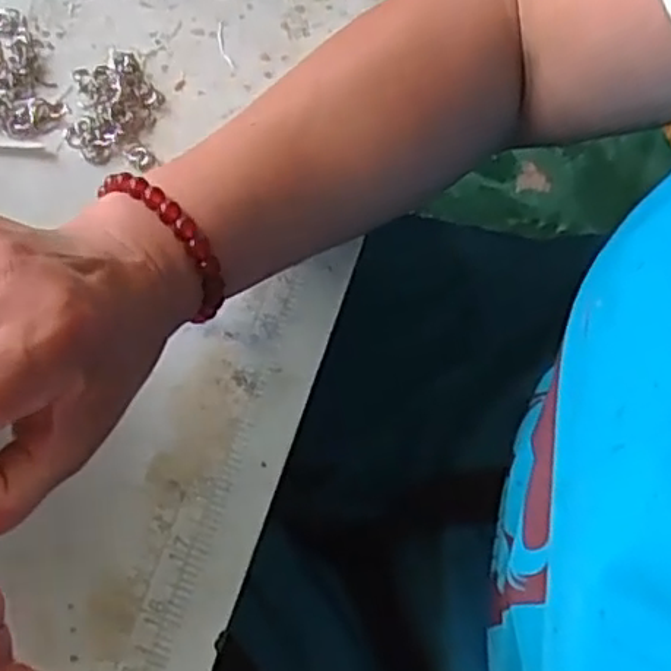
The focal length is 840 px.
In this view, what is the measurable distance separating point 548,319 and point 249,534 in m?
0.224

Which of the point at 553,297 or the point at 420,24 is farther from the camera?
the point at 553,297

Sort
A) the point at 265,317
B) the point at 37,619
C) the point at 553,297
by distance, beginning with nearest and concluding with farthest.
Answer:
1. the point at 37,619
2. the point at 265,317
3. the point at 553,297

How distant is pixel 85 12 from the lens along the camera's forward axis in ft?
1.311

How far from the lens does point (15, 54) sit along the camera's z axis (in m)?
0.382

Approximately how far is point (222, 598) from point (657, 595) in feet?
0.601

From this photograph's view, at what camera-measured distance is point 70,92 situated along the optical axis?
15.07 inches

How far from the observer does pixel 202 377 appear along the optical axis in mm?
354

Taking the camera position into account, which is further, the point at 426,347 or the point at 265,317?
the point at 426,347

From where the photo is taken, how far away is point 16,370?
21.2 centimetres

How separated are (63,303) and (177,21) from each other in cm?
24.0

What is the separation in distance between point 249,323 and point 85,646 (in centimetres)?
14.5

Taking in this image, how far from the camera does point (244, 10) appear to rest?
41.2 centimetres

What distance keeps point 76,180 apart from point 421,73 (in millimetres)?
165

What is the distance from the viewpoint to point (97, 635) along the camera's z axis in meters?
0.320

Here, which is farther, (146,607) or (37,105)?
(37,105)

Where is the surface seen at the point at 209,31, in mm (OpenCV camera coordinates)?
(-63, -152, 406)

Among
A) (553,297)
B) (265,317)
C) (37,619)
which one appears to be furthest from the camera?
(553,297)

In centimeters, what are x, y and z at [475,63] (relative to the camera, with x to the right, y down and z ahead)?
(5.3, -10.5, 32.7)

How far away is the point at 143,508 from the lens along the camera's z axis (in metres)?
0.336

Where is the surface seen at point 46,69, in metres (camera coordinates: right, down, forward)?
(-0.141, -0.129, 0.386)

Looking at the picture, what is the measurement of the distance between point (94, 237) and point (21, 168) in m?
0.122

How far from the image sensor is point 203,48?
404 mm
